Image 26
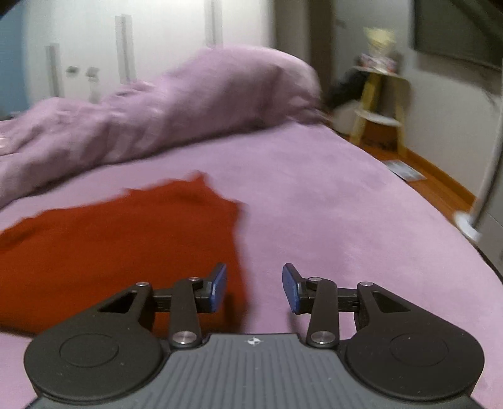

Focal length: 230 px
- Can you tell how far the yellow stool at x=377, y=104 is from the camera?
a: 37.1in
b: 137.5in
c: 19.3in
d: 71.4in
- d: 71.4in
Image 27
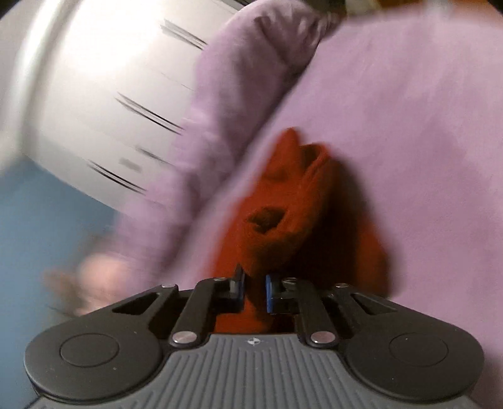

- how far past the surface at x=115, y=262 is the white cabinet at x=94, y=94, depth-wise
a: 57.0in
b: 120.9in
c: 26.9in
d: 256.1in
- c: 26.9in
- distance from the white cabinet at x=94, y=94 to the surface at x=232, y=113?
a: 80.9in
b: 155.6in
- a: 80.9in
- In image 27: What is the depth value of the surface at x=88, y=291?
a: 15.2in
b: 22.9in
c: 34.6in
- c: 34.6in
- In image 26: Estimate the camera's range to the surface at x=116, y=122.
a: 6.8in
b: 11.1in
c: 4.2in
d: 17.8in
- d: 17.8in
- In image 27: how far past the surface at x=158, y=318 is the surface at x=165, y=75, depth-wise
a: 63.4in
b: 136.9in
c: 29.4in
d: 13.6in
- a: 63.4in
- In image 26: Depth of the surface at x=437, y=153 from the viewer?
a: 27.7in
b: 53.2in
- b: 53.2in
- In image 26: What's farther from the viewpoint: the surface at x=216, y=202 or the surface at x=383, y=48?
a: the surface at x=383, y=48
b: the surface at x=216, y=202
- a: the surface at x=383, y=48
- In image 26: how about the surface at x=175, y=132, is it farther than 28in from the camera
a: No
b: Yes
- a: No
